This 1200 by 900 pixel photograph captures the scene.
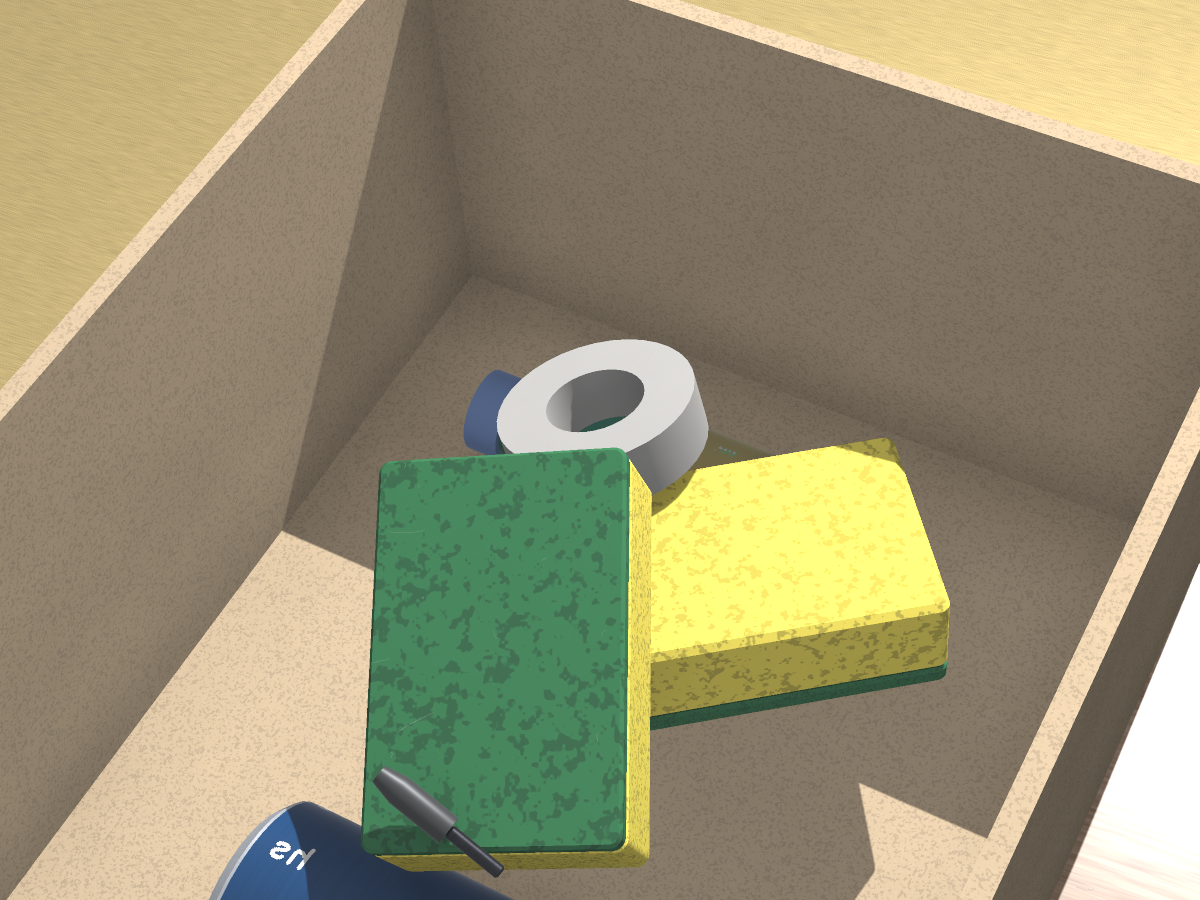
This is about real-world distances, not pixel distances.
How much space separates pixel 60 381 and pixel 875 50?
1.462 metres

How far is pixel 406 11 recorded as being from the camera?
0.712 m

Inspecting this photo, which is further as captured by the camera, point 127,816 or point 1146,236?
point 127,816

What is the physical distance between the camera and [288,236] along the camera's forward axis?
27.37 inches

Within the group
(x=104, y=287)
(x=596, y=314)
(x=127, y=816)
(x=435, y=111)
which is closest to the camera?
(x=104, y=287)

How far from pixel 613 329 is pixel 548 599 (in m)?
0.238

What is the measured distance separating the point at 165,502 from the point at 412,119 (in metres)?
0.161

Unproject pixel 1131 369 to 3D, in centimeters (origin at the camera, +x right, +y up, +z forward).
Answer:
(17.1, 2.6, 69.2)

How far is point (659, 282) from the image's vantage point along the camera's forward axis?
78.1 cm

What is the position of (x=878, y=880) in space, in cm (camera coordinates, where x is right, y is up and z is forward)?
(8.7, -13.5, 67.4)

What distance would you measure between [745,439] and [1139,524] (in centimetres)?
24.8

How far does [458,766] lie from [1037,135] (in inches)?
9.87

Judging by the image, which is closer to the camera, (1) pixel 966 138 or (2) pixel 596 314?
(1) pixel 966 138

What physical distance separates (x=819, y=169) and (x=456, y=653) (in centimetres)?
20.8

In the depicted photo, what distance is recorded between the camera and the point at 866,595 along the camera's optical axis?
635 millimetres

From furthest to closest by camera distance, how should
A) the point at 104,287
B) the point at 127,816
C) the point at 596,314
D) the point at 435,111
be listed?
the point at 596,314, the point at 435,111, the point at 127,816, the point at 104,287

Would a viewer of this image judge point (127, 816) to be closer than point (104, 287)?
No

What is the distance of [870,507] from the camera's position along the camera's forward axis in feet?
2.162

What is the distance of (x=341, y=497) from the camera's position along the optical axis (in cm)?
77.5

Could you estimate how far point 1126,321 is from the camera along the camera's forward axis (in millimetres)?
677

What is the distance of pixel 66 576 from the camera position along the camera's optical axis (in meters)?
0.648

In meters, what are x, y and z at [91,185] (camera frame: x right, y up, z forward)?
(-0.453, 0.235, 1.915)

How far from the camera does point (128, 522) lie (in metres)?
0.669
